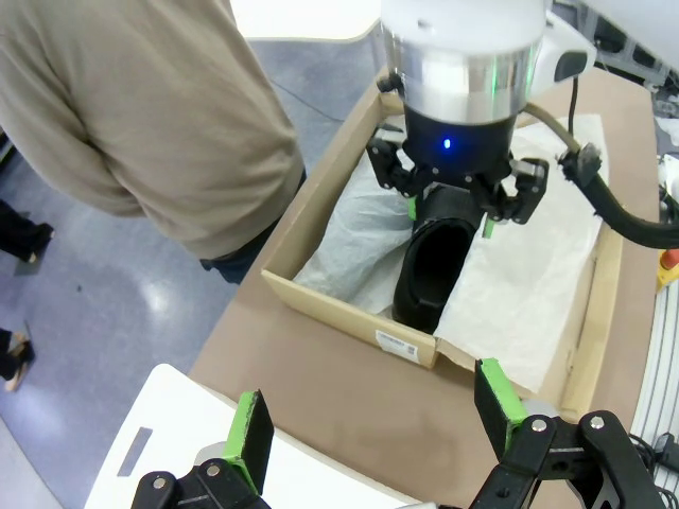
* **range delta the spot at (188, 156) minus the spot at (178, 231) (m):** -0.112
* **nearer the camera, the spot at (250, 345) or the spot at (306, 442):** spot at (306, 442)
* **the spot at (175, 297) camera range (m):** 1.750
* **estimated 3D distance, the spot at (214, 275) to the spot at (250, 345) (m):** 1.313
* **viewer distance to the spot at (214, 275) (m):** 1.754
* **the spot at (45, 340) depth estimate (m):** 1.816
